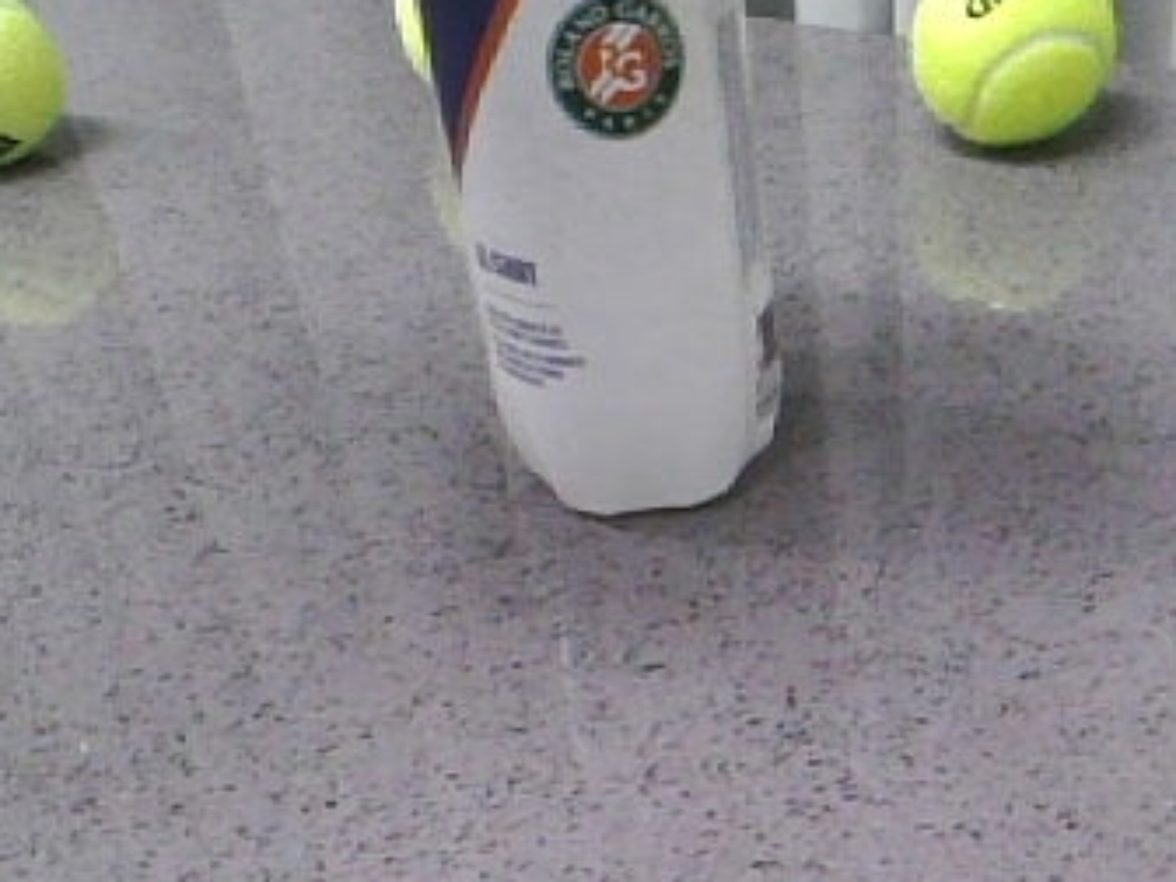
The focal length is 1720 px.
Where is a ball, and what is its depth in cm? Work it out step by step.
Pixel: (1016, 33)
Opposite edges: (911, 40), (1118, 40)
Apparent size = 1118 - 911 = 207 px
Actual size ≈ 6.8 cm
Depth = focal length · actual size / apparent size = 1720 · 6.8 / 207 = 56.5 cm
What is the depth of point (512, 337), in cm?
41.2
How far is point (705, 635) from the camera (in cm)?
39.9
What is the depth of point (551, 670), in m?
0.39
